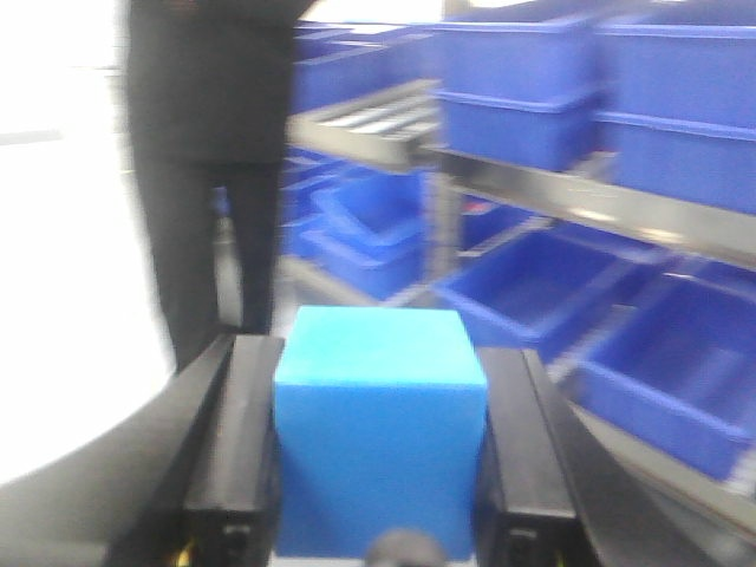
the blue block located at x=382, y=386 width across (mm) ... 33
